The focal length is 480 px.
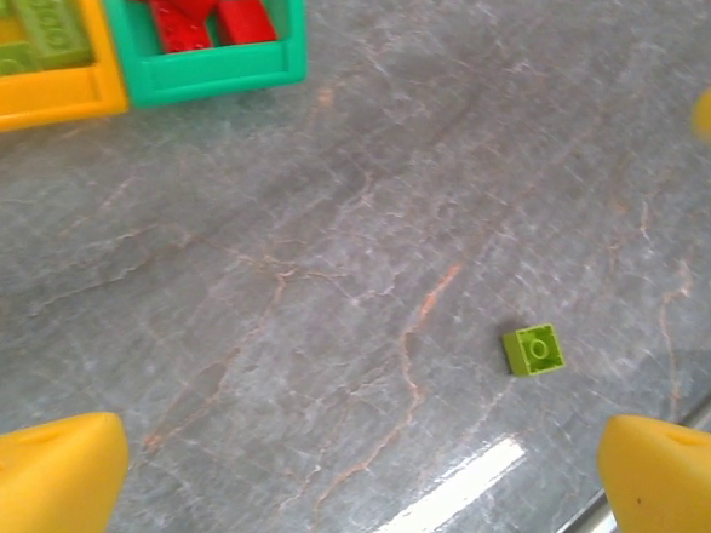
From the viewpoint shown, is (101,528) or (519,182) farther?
(519,182)

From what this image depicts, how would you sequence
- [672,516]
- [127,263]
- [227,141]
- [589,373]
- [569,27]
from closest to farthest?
[672,516] < [127,263] < [227,141] < [589,373] < [569,27]

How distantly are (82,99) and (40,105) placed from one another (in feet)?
0.073

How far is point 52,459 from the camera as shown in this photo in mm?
73

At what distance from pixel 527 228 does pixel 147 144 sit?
299 mm

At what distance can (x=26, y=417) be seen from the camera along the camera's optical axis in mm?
257

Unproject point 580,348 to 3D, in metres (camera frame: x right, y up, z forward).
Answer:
(0.178, -0.065, 0.376)

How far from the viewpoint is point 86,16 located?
0.852 feet

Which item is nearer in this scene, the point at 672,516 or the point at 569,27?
the point at 672,516

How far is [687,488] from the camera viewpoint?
71 mm

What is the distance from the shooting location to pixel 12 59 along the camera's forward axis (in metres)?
0.288

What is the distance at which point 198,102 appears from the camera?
0.341 metres

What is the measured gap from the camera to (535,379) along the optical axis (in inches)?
14.00

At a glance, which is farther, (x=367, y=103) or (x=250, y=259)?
(x=367, y=103)

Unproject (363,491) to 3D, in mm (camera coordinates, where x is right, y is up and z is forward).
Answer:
(5, -140, 297)

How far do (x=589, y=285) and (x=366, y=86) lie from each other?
9.78 inches

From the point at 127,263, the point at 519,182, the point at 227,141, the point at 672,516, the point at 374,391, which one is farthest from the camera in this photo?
the point at 519,182

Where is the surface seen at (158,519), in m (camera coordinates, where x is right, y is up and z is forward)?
(-0.108, -0.138, 0.261)

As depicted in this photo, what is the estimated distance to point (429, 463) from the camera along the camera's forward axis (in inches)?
12.36

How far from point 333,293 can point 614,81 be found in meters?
0.386

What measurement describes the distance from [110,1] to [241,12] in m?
0.098

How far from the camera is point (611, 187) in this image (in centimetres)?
43.8

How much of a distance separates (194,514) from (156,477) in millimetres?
29
